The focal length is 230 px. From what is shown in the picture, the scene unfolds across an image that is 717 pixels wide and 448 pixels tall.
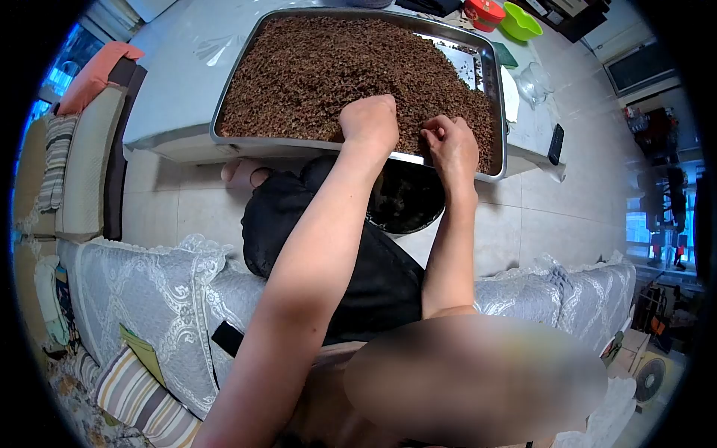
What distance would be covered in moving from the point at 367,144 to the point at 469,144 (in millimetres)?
174

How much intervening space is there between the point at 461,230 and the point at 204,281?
2.002 ft

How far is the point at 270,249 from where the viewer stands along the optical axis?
0.28 m

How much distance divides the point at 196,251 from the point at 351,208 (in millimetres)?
546

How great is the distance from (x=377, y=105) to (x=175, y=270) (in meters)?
0.59

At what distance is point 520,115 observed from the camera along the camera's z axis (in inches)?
17.28

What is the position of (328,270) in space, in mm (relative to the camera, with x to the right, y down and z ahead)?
(-34, 42, 237)

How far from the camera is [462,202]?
31.4cm

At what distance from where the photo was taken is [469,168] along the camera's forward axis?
1.027 ft

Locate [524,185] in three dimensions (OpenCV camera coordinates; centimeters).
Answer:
(78.3, -21.0, 88.4)

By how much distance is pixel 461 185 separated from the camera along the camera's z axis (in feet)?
1.02

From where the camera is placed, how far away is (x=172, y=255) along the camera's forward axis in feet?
1.54

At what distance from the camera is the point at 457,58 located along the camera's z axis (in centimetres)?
39.7

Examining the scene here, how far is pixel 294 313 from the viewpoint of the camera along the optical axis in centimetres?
22.0

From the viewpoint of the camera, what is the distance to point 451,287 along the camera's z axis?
340 mm

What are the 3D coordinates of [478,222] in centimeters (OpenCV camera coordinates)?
(50.6, -3.2, 90.3)
